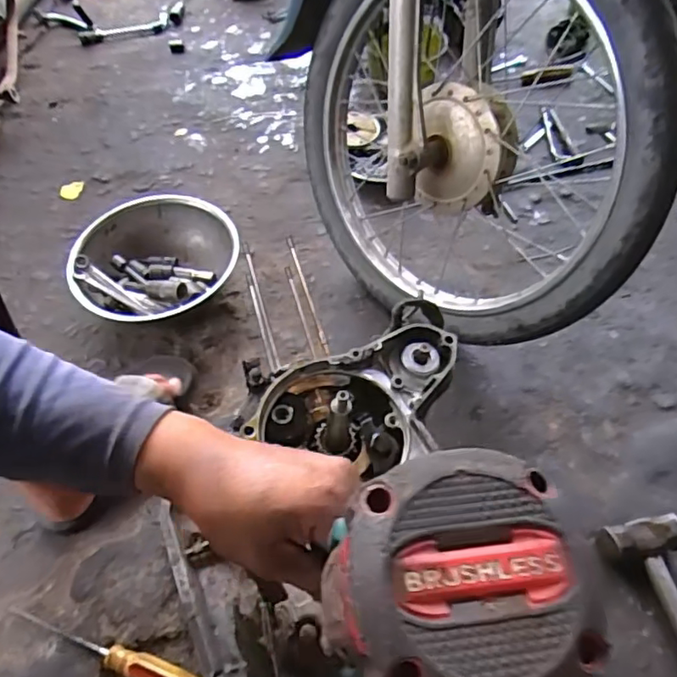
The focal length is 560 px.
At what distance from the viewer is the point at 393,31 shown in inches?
25.58

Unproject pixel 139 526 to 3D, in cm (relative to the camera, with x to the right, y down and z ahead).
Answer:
(-25.5, 24.1, 72.1)

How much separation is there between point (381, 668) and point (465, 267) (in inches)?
35.38

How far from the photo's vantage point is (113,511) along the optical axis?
73.9 centimetres

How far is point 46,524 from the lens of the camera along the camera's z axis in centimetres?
73.1

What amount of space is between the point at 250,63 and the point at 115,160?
17.14 inches

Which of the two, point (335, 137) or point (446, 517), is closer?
point (446, 517)

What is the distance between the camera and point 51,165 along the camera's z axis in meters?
1.179

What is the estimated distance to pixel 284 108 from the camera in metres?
1.264

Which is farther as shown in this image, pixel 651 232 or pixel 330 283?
pixel 330 283

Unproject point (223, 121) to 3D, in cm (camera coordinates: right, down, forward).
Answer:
(-25.5, -48.1, 124.8)

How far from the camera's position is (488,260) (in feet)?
3.263

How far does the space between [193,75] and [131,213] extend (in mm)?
569

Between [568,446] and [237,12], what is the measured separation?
4.529 ft

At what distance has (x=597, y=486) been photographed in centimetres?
74.4

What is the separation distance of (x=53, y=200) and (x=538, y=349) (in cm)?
94.4

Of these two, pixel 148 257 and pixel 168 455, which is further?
pixel 148 257

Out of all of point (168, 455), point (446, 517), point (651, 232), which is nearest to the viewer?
point (446, 517)

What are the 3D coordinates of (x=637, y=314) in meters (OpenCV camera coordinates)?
(0.482, -0.039, 0.906)

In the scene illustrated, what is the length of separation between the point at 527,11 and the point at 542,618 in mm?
1528

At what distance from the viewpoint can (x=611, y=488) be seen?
745 mm

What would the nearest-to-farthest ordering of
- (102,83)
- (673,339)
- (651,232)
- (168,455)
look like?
(168,455), (651,232), (673,339), (102,83)

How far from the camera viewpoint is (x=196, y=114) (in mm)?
1253
